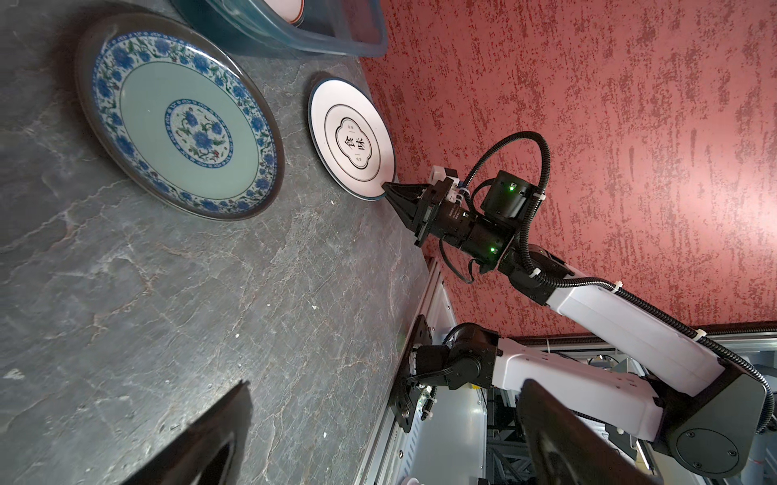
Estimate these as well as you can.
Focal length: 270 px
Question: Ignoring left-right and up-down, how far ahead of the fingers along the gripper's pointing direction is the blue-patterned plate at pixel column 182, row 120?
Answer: Roughly 0.18 m.

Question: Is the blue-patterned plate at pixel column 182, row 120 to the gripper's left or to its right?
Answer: Left, I think.

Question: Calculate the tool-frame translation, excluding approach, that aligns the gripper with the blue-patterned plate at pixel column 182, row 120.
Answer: Move the gripper 0.16 m left and 0.07 m up.

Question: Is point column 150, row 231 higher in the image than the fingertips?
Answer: Yes.

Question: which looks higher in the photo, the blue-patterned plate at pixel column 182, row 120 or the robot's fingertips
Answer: The blue-patterned plate at pixel column 182, row 120 is higher in the photo.

